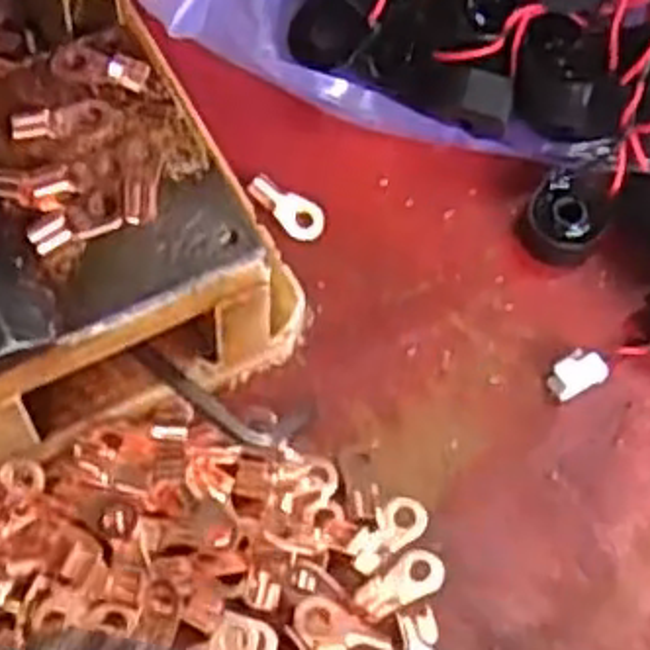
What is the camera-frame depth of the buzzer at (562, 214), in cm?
35.5
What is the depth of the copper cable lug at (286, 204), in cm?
36.3
